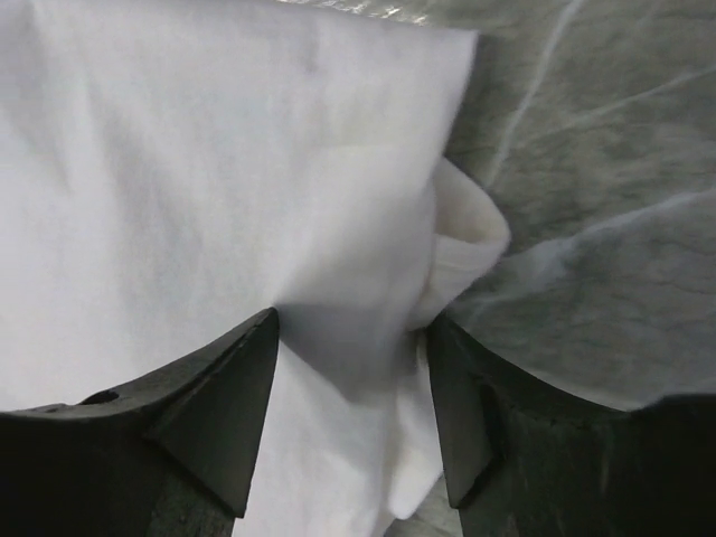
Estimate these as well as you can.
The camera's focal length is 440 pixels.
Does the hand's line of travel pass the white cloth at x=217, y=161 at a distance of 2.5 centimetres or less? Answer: Nope
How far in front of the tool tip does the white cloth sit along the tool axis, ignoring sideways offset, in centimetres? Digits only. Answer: 2.3
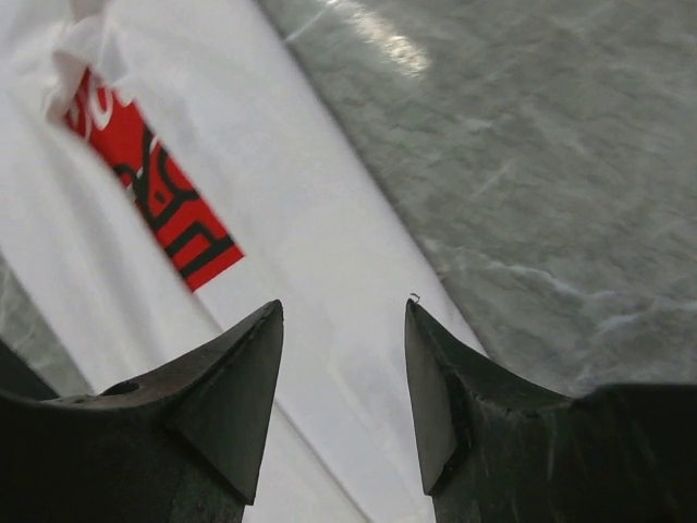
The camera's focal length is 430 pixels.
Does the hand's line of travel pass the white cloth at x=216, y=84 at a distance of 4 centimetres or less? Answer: Nope
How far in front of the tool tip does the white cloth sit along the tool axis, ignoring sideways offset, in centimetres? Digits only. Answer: 15.5
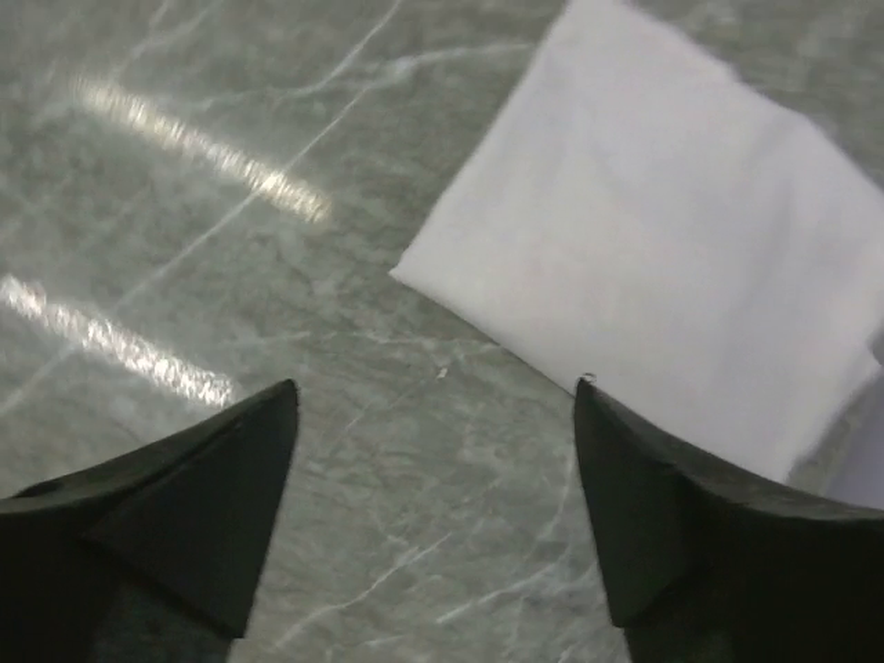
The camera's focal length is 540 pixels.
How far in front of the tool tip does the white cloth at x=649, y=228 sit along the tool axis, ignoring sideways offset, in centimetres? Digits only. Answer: 16.7
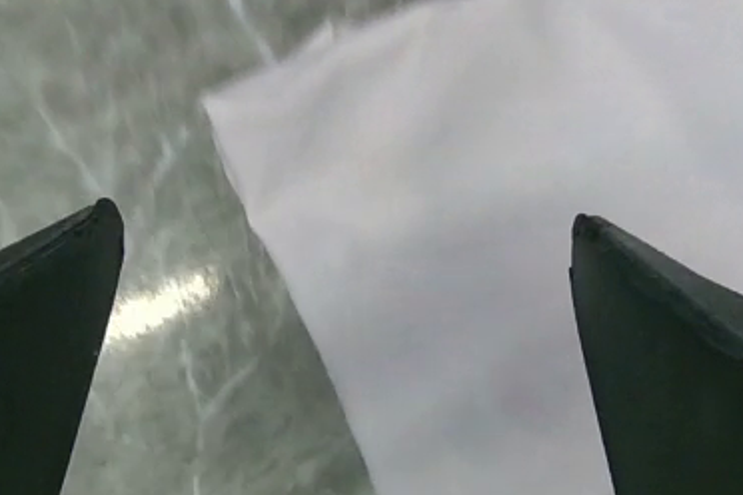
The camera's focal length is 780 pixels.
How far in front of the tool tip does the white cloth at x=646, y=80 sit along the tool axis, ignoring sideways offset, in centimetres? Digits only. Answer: 16.3
